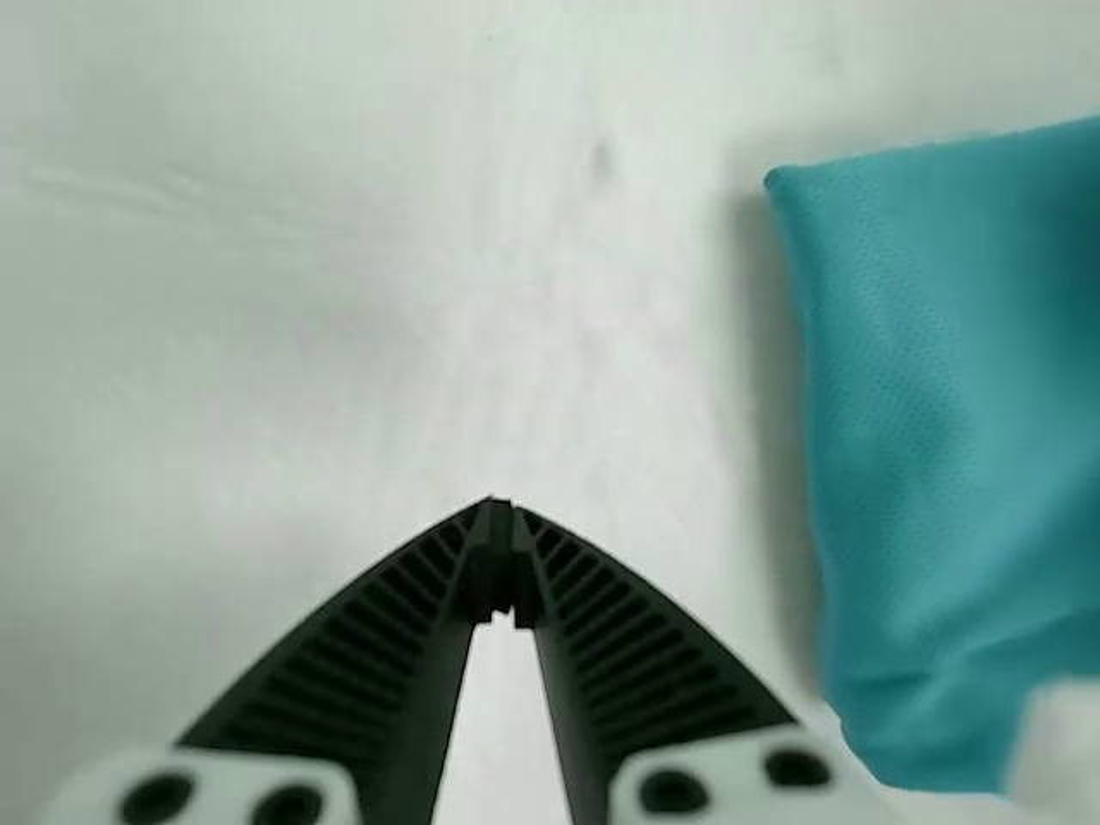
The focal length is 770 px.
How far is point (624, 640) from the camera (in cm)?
9.7
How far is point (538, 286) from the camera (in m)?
0.178
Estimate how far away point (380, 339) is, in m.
0.181
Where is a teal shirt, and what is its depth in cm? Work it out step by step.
Pixel: (963, 428)
Endpoints: (931, 147), (1005, 780)
Apparent span = √((1005 − 931)² + (780 − 147)²) = 637 px
Real span ≈ 14.6 cm
Depth = focal length × real span / apparent span = 770 × 14.6 / 637 = 17.6 cm
